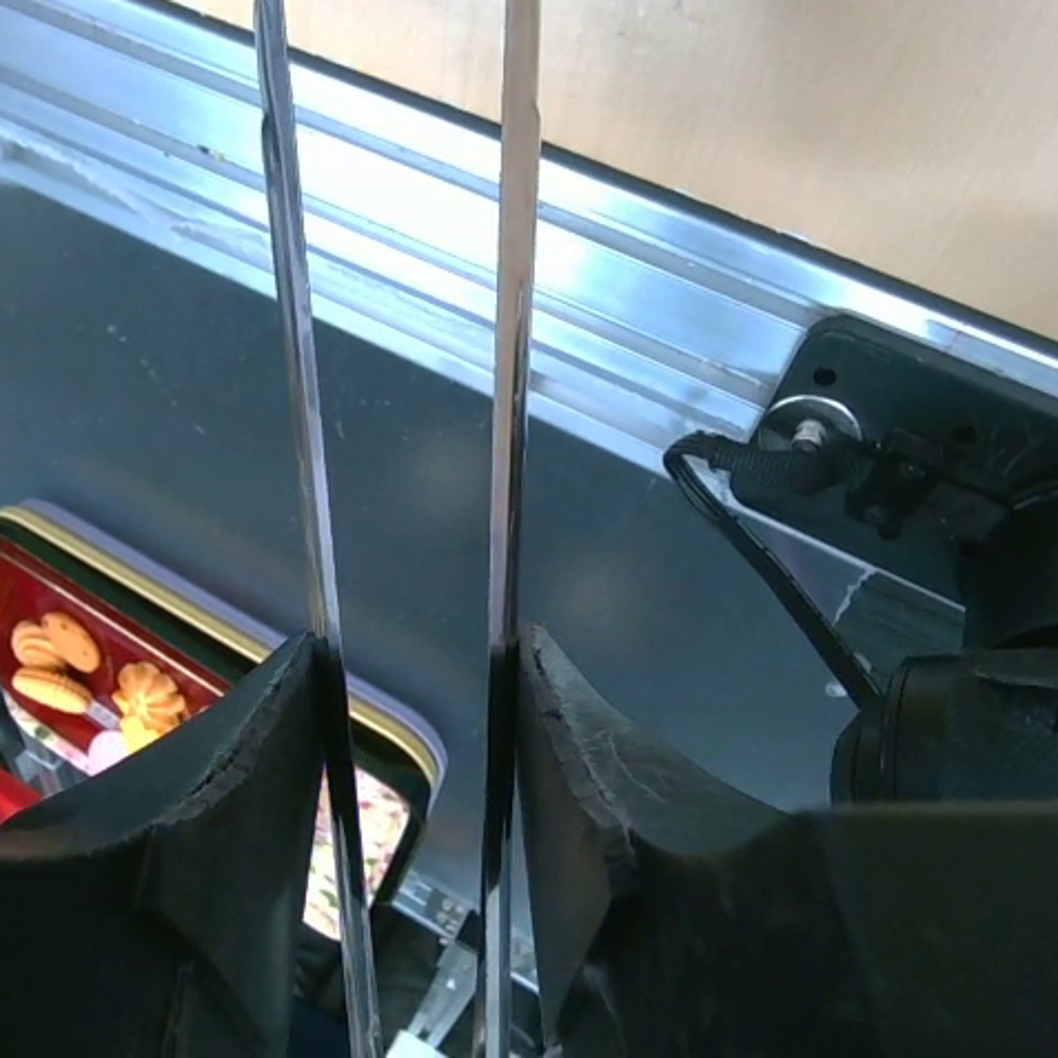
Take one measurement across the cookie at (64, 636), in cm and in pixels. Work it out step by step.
Real size ≈ 4.3 cm
Opposite edges: (44, 616), (96, 667)
Apparent size = √((96 - 44)² + (667 - 616)²) = 73 px
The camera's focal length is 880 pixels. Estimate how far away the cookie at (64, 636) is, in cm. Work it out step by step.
Distance = focal length · real size / apparent size = 880 · 4.3 / 73 = 51.8 cm
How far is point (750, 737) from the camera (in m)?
0.36
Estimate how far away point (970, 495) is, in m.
0.26
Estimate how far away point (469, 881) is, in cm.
57.3
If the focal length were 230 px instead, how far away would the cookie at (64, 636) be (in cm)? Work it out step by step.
Distance = focal length · real size / apparent size = 230 · 4.3 / 73 = 13.5 cm
